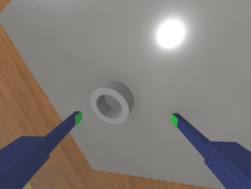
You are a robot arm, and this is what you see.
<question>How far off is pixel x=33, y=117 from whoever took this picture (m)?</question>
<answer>It's 0.264 m away.</answer>
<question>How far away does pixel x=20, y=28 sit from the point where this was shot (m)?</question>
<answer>Roughly 0.164 m from the viewpoint.</answer>
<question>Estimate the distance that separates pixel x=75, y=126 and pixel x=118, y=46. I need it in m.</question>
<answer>Around 0.158 m.</answer>
